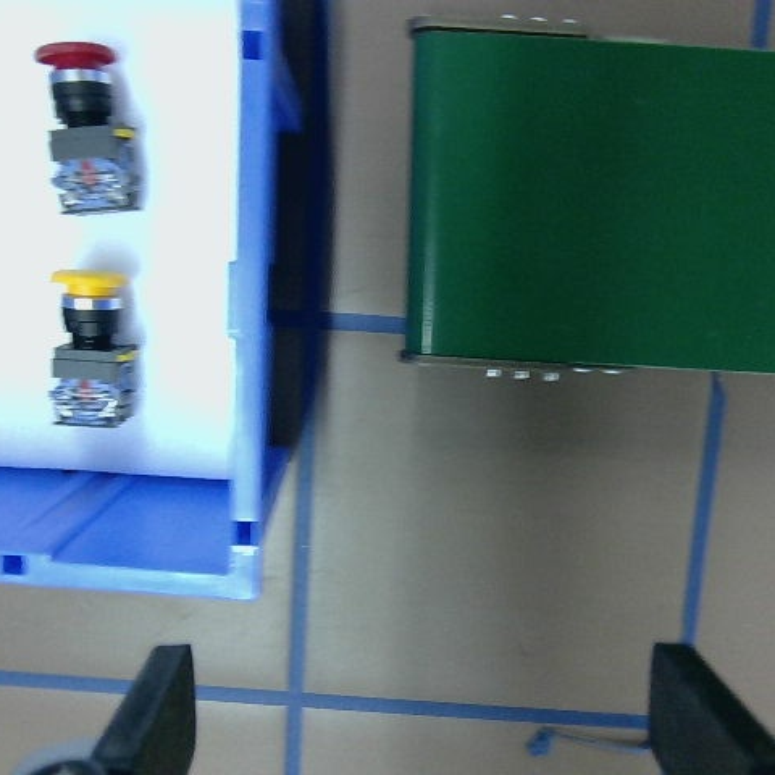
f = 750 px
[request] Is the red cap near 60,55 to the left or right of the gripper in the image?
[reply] left
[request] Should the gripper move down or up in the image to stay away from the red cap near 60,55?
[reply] down
